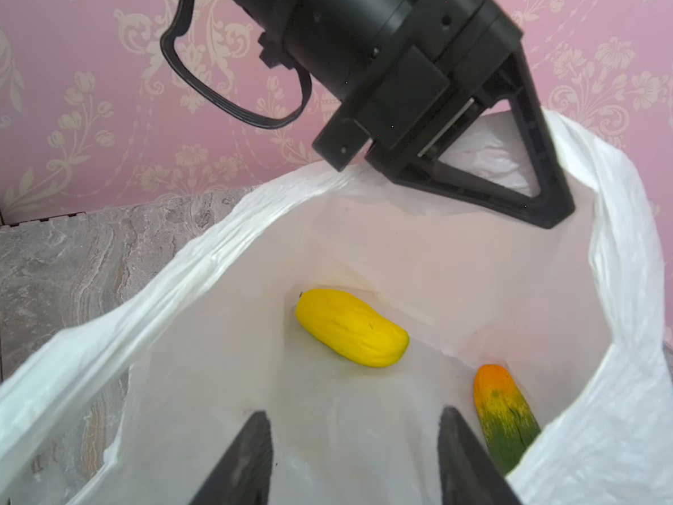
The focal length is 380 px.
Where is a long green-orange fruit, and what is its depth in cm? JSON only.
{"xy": [505, 422], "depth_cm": 34.8}
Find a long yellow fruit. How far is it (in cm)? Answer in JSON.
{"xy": [352, 328], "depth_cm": 39.2}
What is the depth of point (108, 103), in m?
0.51
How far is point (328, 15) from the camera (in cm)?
13.1
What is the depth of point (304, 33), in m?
0.14
